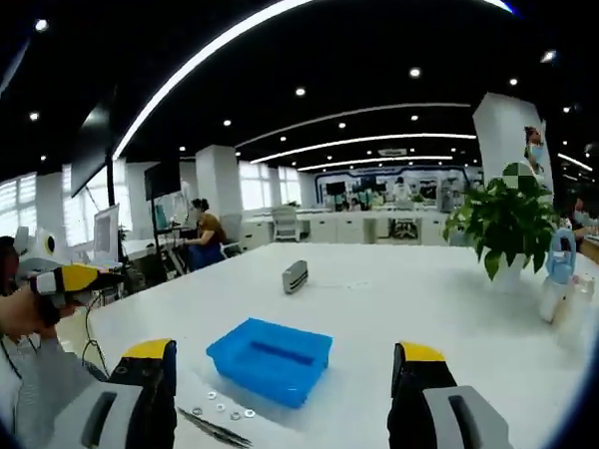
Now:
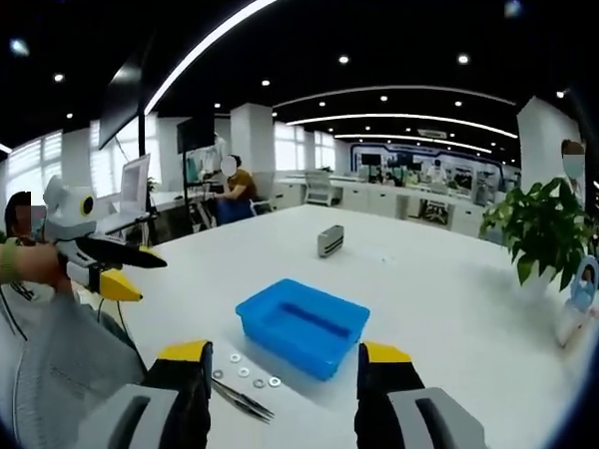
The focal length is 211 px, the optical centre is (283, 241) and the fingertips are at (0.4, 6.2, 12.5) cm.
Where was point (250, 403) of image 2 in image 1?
[228, 434]
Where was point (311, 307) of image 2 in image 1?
[277, 342]
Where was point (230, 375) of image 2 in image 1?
[208, 411]
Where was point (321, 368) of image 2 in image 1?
[292, 397]
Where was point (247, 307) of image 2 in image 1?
[216, 348]
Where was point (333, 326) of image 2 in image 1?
[300, 357]
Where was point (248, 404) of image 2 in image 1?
[226, 435]
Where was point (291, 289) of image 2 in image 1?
[256, 328]
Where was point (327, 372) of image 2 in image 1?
[299, 400]
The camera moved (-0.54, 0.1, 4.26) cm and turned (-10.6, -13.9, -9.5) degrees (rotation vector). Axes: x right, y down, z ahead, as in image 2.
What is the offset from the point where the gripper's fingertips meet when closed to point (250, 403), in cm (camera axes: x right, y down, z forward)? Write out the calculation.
In image 1: (228, 434)
Lens distortion: too large to triangulate
Depth by eye ≈ 19.2 cm
Right of the camera ≈ -3.8 cm
Down from the camera ≈ 19.1 cm
From the fingertips = (right, down, depth) - fingertips = (-3.8, 19.1, 19.2) - (0.4, 6.2, 12.5) = (-4.2, 12.9, 6.7) cm
Would closing now pinch that exact spot? no
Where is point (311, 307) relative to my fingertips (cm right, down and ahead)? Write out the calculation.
In image 1: (277, 342)
Lens distortion: too large to triangulate
Depth by eye ≈ 34.2 cm
Right of the camera ≈ 4.8 cm
Down from the camera ≈ 11.3 cm
From the fingertips = (right, down, depth) - fingertips = (4.8, 11.3, 34.2) - (0.4, 6.2, 12.5) = (4.4, 5.1, 21.7) cm
Would closing now pinch that exact spot? no
